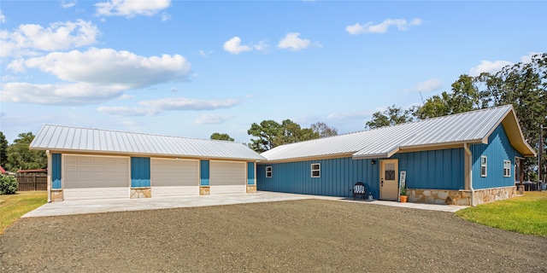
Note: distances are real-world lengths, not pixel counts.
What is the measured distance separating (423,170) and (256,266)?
10.9 meters

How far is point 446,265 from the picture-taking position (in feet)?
16.4

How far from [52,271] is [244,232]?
149 inches

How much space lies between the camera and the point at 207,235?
7.20 metres

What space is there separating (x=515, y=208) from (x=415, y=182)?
139 inches

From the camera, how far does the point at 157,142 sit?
1944 cm

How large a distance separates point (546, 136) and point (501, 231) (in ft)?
92.5

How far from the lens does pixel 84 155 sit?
15.5 m

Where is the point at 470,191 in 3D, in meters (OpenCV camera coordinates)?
(7.22, 2.02, 12.25)

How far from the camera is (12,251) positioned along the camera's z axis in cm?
591

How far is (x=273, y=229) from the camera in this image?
25.9ft

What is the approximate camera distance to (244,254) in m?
5.61

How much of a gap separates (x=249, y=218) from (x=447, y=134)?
9004 millimetres

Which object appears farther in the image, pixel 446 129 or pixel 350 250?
pixel 446 129

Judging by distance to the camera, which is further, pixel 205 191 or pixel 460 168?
pixel 205 191

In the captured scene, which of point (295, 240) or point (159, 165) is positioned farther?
point (159, 165)

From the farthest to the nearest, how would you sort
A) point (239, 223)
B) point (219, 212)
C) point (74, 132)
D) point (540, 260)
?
point (74, 132), point (219, 212), point (239, 223), point (540, 260)

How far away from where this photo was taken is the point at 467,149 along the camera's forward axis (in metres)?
12.2

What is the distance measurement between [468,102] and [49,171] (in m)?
32.0

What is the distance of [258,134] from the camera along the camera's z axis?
4178 cm

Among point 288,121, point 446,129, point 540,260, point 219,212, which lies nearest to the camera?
point 540,260

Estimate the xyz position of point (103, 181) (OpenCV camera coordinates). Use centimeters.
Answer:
(-811, 214, 1598)

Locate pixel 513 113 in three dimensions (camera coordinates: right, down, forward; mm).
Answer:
(10608, -1040, 14797)
